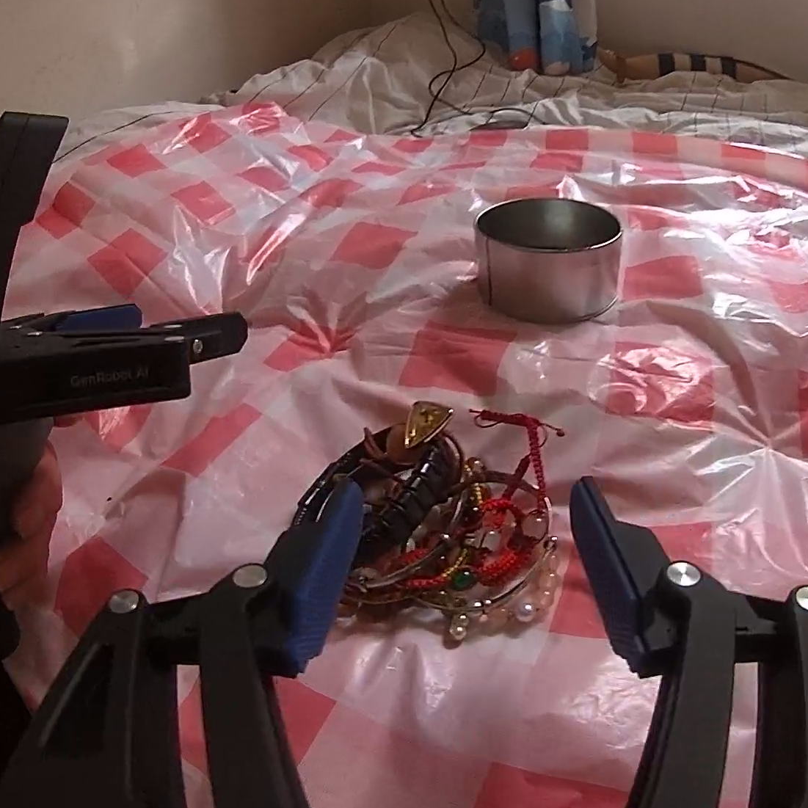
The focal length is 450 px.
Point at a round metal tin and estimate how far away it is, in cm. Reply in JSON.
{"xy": [548, 268], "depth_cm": 25.4}
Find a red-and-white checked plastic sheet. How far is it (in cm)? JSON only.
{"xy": [794, 443], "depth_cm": 18.2}
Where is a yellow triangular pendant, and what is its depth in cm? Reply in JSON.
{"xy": [426, 419], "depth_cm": 17.0}
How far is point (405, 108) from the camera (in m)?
0.692
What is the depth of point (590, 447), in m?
0.195
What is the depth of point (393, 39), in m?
0.664
